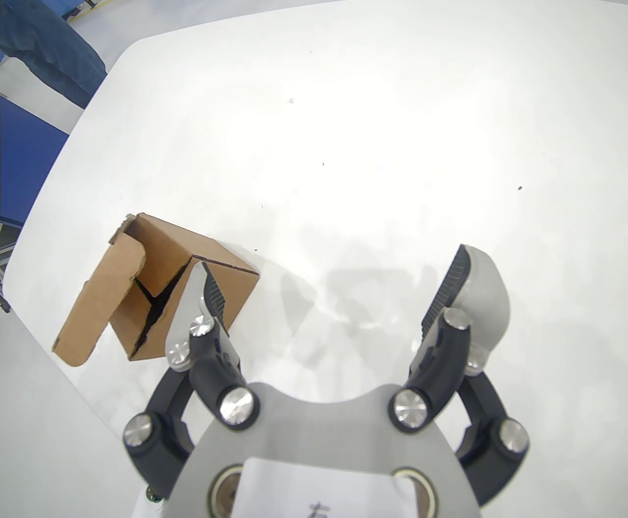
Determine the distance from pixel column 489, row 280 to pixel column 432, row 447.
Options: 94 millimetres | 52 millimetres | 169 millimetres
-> 52 millimetres
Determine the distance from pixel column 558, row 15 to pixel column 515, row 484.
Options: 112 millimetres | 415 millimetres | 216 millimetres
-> 415 millimetres
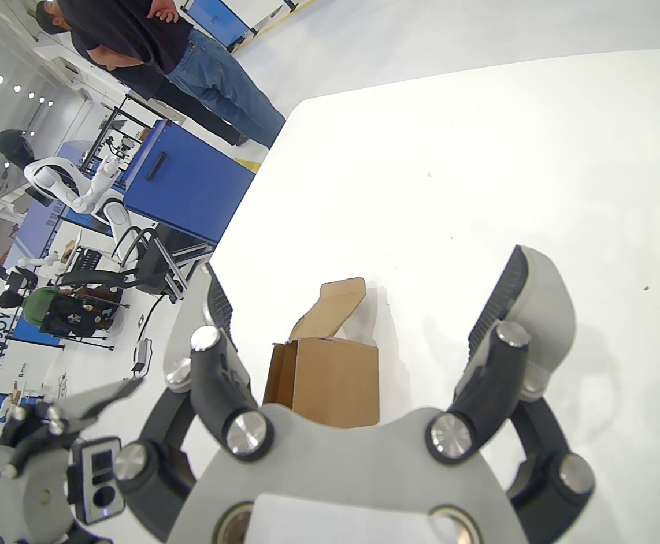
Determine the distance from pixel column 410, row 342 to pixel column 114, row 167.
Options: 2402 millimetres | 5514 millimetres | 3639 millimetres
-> 2402 millimetres
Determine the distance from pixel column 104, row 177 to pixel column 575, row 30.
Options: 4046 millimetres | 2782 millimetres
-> 2782 millimetres
